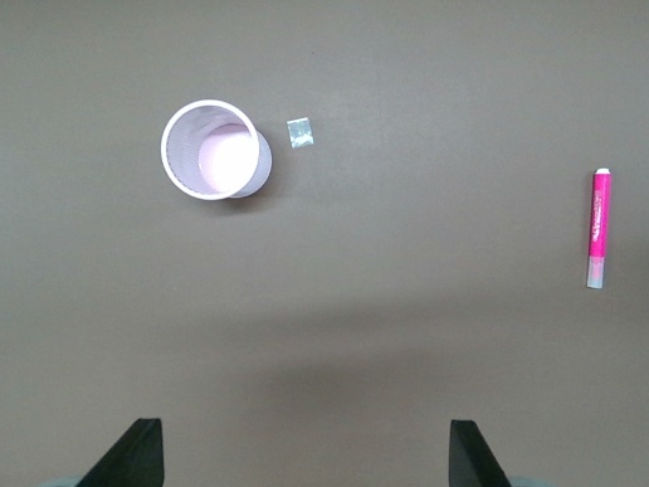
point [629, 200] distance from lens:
528 mm
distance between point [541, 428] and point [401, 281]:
239 mm
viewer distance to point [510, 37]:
516 mm
